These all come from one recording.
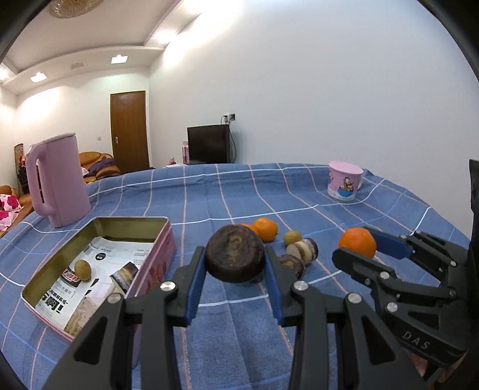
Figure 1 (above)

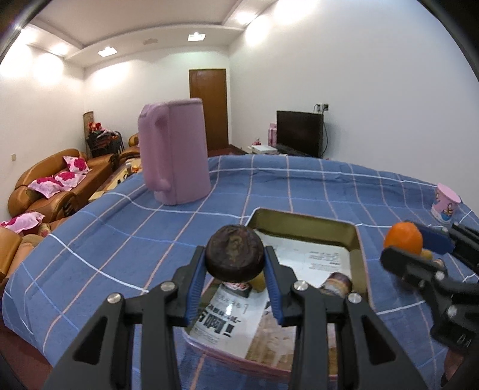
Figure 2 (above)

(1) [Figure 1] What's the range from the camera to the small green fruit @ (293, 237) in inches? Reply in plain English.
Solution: 9.7 in from the camera.
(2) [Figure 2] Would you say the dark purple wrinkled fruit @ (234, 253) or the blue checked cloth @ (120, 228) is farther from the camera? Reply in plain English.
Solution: Looks like the blue checked cloth.
